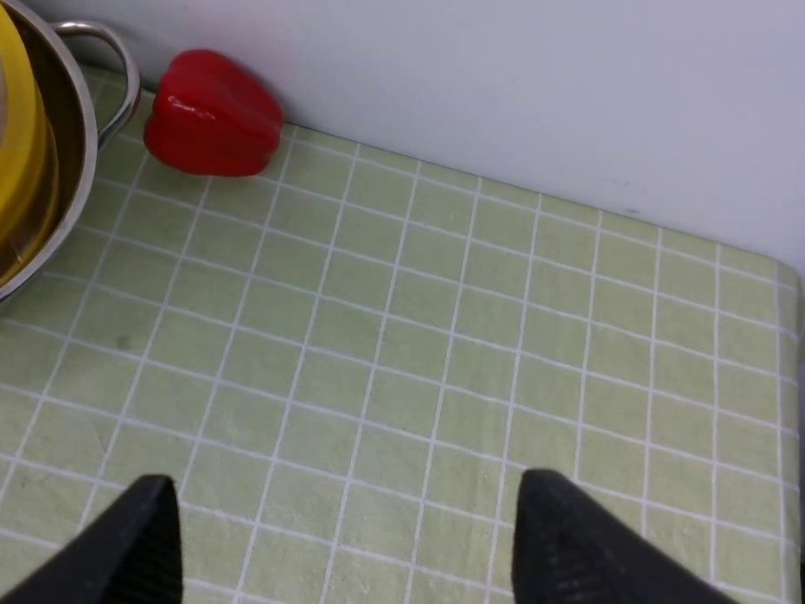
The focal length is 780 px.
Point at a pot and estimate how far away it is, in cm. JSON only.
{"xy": [85, 157], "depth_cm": 46.4}
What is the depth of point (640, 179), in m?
0.568
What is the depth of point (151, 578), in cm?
10.0
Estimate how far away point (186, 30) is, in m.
0.530
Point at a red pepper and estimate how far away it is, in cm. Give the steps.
Location: (214, 112)
Edge pixels: (155, 97), (280, 138)
Size in pixels = √((280 − 155)² + (138 − 97)²) = 132 px
Physical size ≈ 8.7 cm
Distance = focal length × physical size ÷ size in pixels = 780 × 8.7 ÷ 132 = 51.4 cm
